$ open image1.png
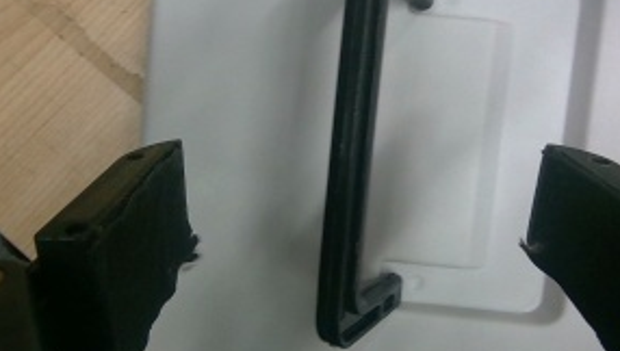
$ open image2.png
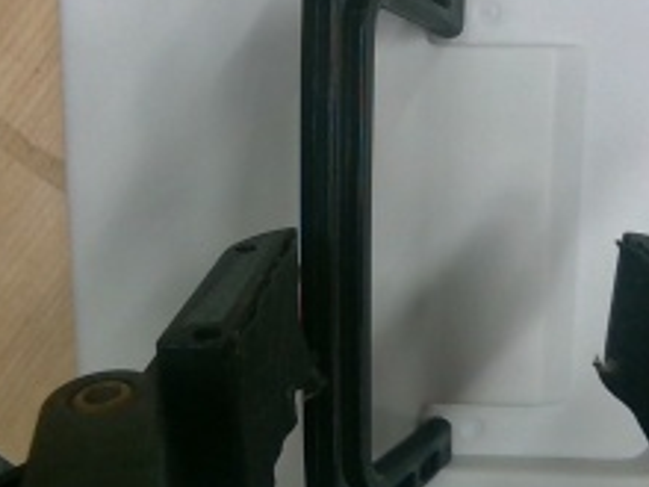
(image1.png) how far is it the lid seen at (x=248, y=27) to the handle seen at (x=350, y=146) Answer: Approximately 0.072 metres
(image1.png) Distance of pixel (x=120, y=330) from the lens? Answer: Approximately 0.073 metres
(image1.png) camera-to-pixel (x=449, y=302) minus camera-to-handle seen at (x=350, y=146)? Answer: Approximately 0.049 metres
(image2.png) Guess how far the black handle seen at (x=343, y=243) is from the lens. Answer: Approximately 0.095 metres
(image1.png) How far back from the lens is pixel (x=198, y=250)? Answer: Approximately 0.167 metres
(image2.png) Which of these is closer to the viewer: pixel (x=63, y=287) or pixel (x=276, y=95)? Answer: Pixel (x=276, y=95)
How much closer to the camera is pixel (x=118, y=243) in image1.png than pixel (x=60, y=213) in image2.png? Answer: 0.114 metres
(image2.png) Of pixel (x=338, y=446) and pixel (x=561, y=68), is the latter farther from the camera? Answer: Yes
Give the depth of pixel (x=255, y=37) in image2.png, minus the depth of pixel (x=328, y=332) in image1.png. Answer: 0.031 metres
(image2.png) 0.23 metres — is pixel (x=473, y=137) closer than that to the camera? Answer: Yes
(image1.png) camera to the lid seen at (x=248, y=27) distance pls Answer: Approximately 0.158 metres
